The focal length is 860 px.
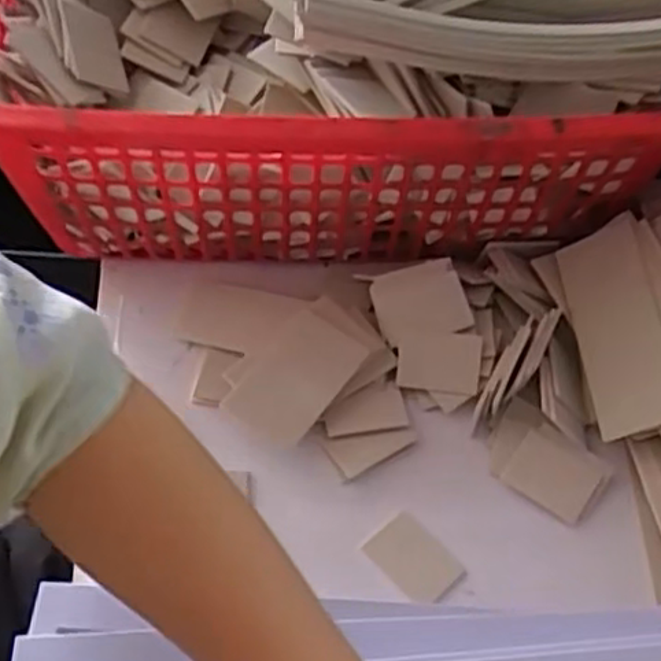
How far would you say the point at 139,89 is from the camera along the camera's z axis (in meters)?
0.598

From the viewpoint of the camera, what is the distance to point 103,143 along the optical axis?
0.468m

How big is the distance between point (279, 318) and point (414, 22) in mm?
204

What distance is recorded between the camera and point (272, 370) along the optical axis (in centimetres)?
55.5

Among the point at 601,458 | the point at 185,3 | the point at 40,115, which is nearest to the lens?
the point at 40,115

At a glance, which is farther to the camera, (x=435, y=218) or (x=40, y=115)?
(x=435, y=218)

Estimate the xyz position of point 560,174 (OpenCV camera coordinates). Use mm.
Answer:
(143, -96, 532)

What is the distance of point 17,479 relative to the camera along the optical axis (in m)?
0.325

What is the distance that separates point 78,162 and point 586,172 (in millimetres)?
305

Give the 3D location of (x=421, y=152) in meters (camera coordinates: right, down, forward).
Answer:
(0.052, -0.100, 0.492)

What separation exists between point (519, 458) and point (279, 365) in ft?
0.540

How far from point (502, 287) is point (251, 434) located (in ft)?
0.637

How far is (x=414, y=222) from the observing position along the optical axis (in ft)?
1.874

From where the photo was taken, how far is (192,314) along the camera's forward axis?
0.590m

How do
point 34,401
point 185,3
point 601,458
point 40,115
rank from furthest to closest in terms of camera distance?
point 185,3 > point 601,458 > point 40,115 > point 34,401

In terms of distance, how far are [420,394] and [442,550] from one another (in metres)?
0.105

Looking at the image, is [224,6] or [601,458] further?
[224,6]

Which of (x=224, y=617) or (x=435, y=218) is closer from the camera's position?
(x=224, y=617)

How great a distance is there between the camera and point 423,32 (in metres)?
0.485

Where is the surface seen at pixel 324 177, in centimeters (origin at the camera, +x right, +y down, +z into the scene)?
(-0.3, -9.1, 52.2)

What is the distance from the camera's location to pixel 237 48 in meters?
0.634

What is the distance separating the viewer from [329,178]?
20.60 inches

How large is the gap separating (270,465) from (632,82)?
319 millimetres
